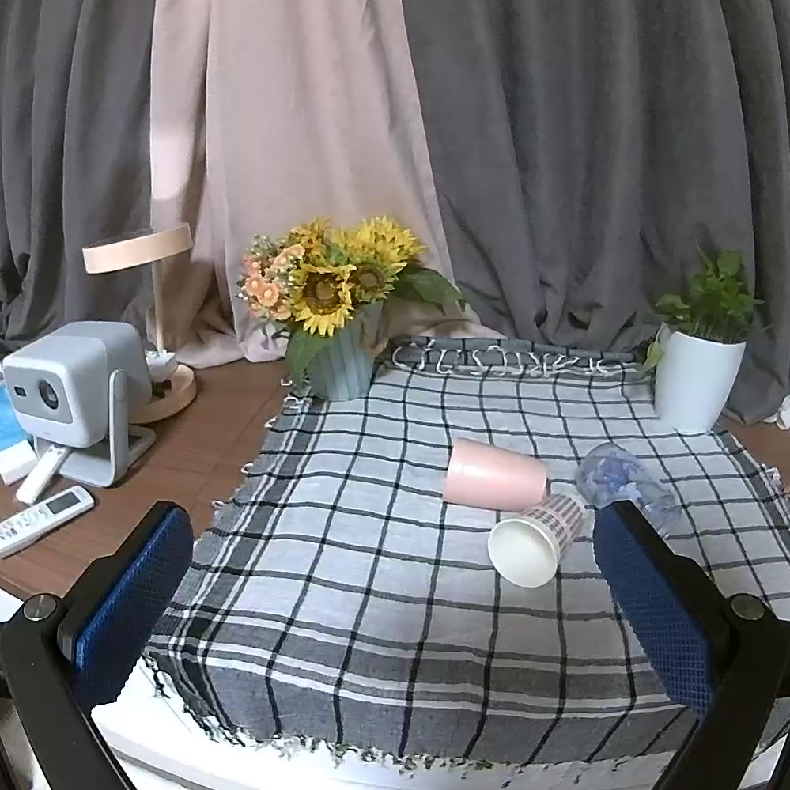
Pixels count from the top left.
Prompt: If the lamp were stacked directly on top of the pink cup, which way would the lamp have to shift sideways in the image: left or right?
Response: right

Prompt: If the camera photo were rotated 360 degrees, which side of the pink cup would the white potted plant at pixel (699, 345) appear on: right or left?
Response: right

Prompt: In standard image coordinates, where y grows downward, which of the pink cup or the white potted plant has the larger y value?
Response: the pink cup

Prompt: Suppose wrapping paper unrolled sideways across the frame reached the lamp first and the white potted plant second. Which edge, left or right, did it start at?
Response: left

